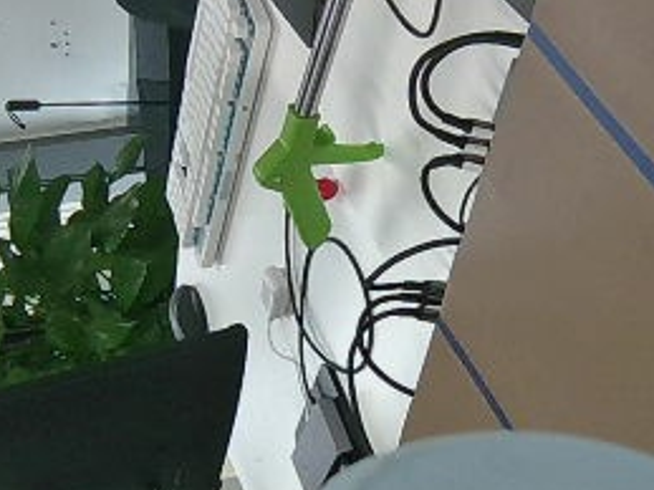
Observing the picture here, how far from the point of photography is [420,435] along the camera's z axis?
0.877 metres

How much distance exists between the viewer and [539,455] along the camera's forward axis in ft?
0.449

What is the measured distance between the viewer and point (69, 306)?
116.85 inches

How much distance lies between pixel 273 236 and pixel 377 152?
320 mm

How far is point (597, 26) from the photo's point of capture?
0.600 meters

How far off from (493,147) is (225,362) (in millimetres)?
404

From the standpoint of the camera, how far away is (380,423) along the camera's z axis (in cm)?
110.0

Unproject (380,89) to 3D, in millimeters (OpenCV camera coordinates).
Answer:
(46, -131, 1006)

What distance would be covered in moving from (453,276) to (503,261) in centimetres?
6.8

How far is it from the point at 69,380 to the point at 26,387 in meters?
0.034

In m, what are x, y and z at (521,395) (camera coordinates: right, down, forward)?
(0.123, 0.095, 0.735)

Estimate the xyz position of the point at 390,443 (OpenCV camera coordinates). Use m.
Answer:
(0.059, 0.185, 1.084)

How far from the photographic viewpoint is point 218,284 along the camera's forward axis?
59.91 inches

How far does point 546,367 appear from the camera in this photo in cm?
70.1

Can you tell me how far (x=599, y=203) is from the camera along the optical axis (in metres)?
0.623

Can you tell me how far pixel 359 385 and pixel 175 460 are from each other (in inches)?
7.42

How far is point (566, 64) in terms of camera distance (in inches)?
24.77
